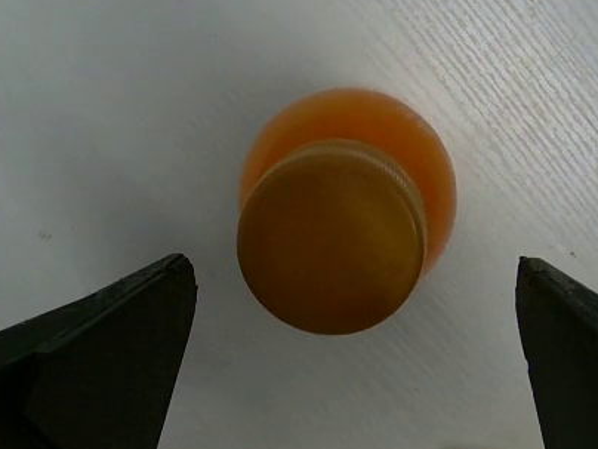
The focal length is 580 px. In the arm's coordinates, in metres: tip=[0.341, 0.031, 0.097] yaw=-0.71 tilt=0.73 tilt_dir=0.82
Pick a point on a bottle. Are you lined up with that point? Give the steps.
Bottle: at (347, 183)
Going straight down, the gripper lands at: (352, 269)
Offset right in the image: about 0.001 m
Offset up in the image: about 0.027 m
Image right, in the arm's axes = (cos(yaw), sin(yaw)) = (cos(-0.71), sin(-0.71)) = (0.758, -0.652)
Image up, in the arm's axes = (-sin(yaw), cos(yaw)) = (0.652, 0.758)
Move = offset right * image right + offset up * image up = 0.001 * (0.758, -0.652) + 0.027 * (0.652, 0.758) = (0.018, 0.020) m
Goal = tip + move = (0.341, 0.031) + (0.018, 0.020) = (0.359, 0.051) m
Distance to move = sqrt(0.018^2 + 0.020^2) = 0.027 m
Lined up (within 0.02 m)? 0.027 >= 0.02, so no
